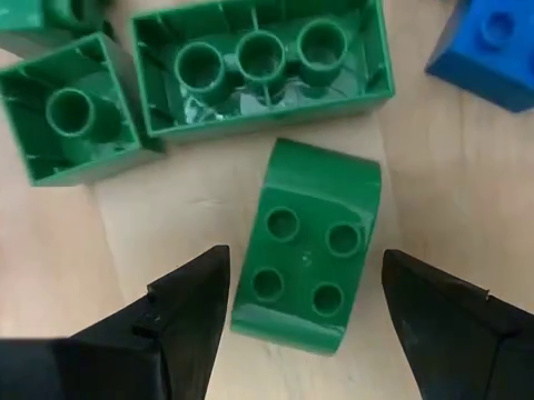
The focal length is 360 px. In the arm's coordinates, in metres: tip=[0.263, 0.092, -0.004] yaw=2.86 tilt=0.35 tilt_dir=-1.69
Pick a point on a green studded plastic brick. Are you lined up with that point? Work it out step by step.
Green studded plastic brick: pixel (318, 201)
Going straight down, the gripper lands at: (312, 266)
Gap right in the image ≈ 0.002 m
Gap up in the image ≈ 0.019 m
Image right, in the arm's axes = (cos(yaw), sin(yaw)) = (cos(2.86), sin(2.86)) = (-0.961, 0.278)
Image up, in the arm's axes = (-sin(yaw), cos(yaw)) = (-0.278, -0.961)
Move = gap right · image right + gap up · image up = 0.002 · (-0.961, 0.278) + 0.019 · (-0.278, -0.961) = (-0.007, -0.018) m
New position = tip + move = (0.263, 0.092) + (-0.007, -0.018) = (0.256, 0.074) m
Distance to move = √((-0.007)² + (-0.018)²) = 0.019 m
Lined up (within 0.02 m)? 0.019 < 0.02, so yes
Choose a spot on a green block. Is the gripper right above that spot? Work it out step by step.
Green block: pixel (29, 27)
Going straight down, the gripper lands at: (312, 266)
Gap right in the image ≈ -0.071 m
Gap up in the image ≈ 0.064 m
Image right, in the arm's axes = (cos(yaw), sin(yaw)) = (cos(2.86), sin(2.86)) = (-0.961, 0.278)
Image up, in the arm's axes = (-sin(yaw), cos(yaw)) = (-0.278, -0.961)
Move = gap right · image right + gap up · image up = -0.071 · (-0.961, 0.278) + 0.064 · (-0.278, -0.961) = (0.050, -0.081) m
New position = tip + move = (0.263, 0.092) + (0.050, -0.081) = (0.313, 0.011) m
Distance to move = √(0.050² + (-0.081)²) = 0.095 m
Lined up (within 0.02 m)? 0.095 ≥ 0.02, so no
